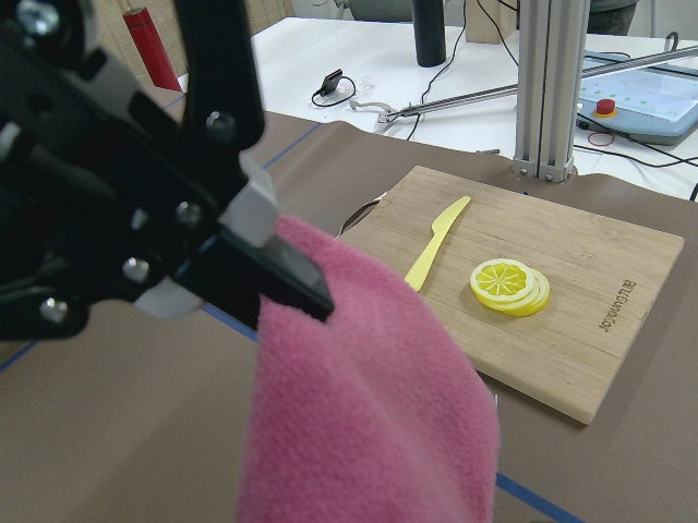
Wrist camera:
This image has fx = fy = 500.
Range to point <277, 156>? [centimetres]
81.9 centimetres.
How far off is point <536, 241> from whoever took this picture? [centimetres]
54.4 centimetres.
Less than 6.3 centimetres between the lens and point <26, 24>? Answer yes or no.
No.
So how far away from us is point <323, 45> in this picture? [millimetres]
1483 millimetres.
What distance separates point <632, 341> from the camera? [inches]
17.1 inches.
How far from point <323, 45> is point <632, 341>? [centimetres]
130.2 centimetres.
